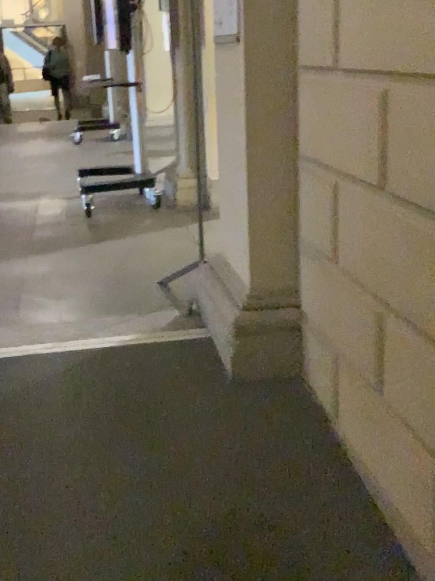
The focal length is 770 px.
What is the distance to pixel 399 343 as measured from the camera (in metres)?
1.89

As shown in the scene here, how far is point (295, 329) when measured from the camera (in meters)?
2.78

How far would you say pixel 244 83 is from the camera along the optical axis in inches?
100

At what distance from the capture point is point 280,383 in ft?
9.10

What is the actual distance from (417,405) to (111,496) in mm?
912

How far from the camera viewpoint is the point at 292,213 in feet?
8.75

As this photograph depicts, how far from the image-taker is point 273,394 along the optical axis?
2.71 meters

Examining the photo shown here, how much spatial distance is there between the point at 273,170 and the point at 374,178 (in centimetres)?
71

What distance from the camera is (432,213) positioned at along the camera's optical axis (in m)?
1.64

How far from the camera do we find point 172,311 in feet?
11.2

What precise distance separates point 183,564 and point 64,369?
112cm

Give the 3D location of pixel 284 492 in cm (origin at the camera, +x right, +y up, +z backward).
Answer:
(19, -56, -224)

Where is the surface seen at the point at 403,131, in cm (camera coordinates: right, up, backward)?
(42, 36, -173)

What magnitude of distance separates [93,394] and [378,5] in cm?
163

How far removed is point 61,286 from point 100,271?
0.27 metres

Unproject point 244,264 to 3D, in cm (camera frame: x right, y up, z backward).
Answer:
(10, 9, -276)

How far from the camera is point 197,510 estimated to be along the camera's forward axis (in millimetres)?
2166

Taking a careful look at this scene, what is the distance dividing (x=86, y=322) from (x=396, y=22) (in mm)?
2046
